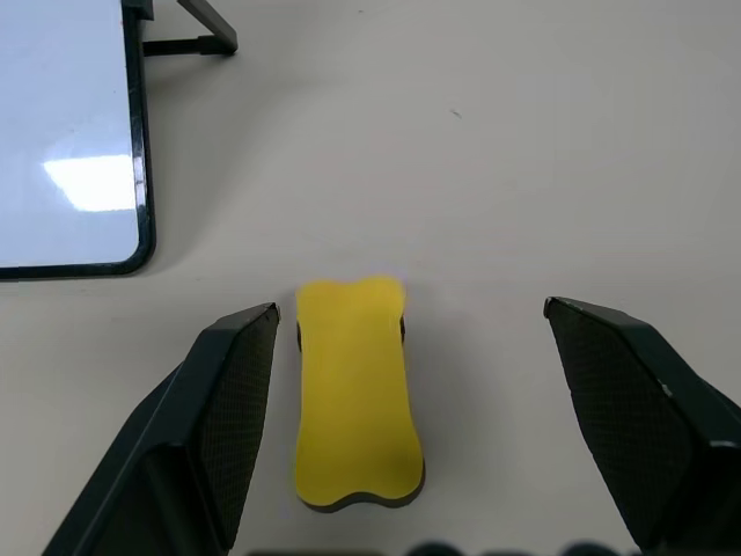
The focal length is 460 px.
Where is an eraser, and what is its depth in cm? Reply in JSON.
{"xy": [352, 395], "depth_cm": 11.6}
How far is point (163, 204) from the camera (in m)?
0.147
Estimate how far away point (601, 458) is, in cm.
8.0
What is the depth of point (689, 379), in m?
0.065
